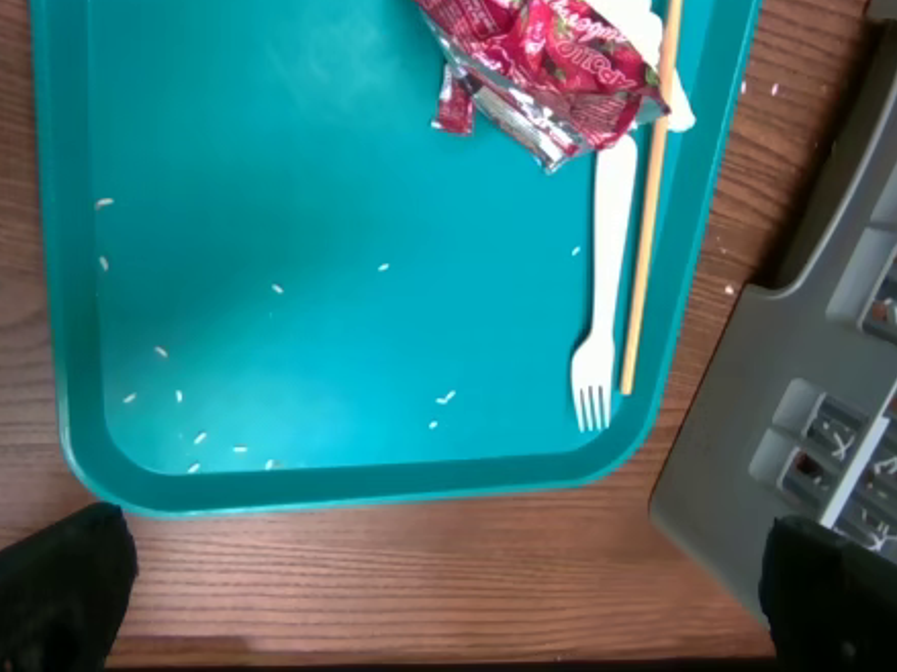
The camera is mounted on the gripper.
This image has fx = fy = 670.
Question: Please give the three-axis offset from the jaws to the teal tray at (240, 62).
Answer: Left 84 mm / up 43 mm / forward 209 mm.

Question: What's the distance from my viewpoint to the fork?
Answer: Roughly 360 mm.

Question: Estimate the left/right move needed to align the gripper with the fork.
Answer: Right 77 mm.

